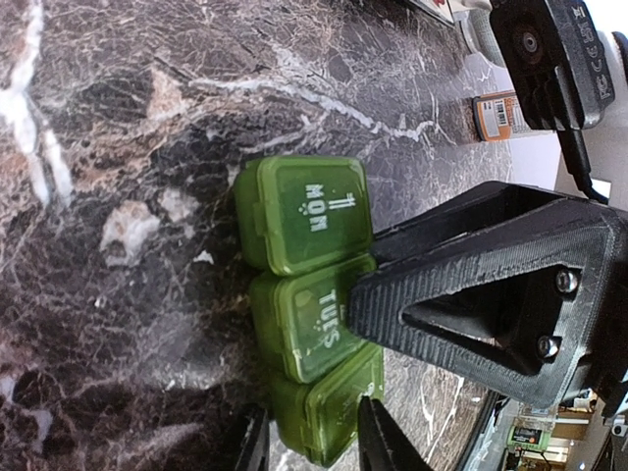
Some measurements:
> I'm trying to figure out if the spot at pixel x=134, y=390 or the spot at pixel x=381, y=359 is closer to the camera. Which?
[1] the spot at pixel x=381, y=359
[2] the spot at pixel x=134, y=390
[2] the spot at pixel x=134, y=390
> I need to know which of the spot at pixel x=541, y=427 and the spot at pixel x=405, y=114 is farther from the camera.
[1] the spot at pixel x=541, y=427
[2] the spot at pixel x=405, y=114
[1] the spot at pixel x=541, y=427
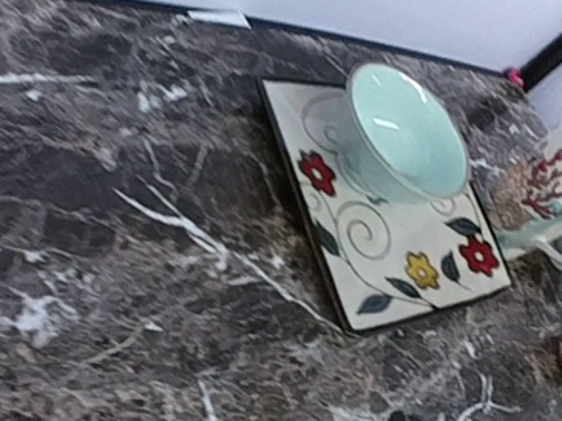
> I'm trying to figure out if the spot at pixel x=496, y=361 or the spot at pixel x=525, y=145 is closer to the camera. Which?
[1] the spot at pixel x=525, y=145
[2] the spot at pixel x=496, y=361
[2] the spot at pixel x=496, y=361
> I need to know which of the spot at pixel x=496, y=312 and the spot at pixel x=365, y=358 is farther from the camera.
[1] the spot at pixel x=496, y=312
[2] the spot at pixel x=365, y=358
[1] the spot at pixel x=496, y=312
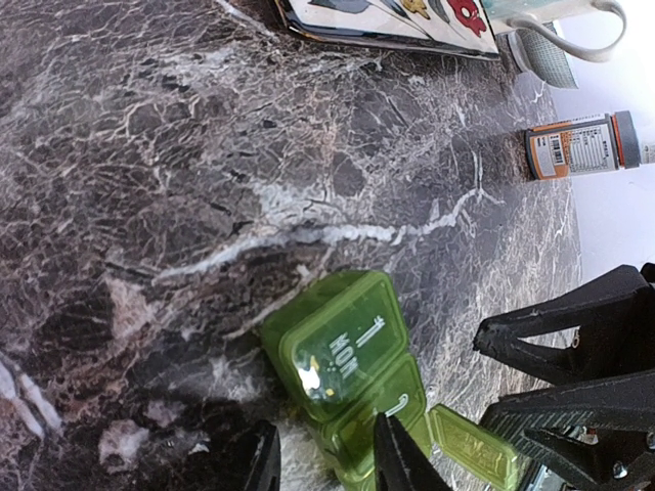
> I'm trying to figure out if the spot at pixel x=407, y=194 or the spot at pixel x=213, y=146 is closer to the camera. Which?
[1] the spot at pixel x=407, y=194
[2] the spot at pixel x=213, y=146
[2] the spot at pixel x=213, y=146
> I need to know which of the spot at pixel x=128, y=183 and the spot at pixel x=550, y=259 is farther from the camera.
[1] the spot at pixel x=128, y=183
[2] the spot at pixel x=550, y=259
[2] the spot at pixel x=550, y=259
